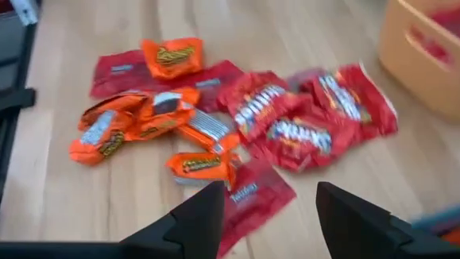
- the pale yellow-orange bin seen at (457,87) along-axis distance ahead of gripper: 0.104 m
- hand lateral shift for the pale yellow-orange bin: 0.151 m right
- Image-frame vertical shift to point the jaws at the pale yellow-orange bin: Up
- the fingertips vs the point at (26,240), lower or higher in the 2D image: Higher
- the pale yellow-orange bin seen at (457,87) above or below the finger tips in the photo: Above
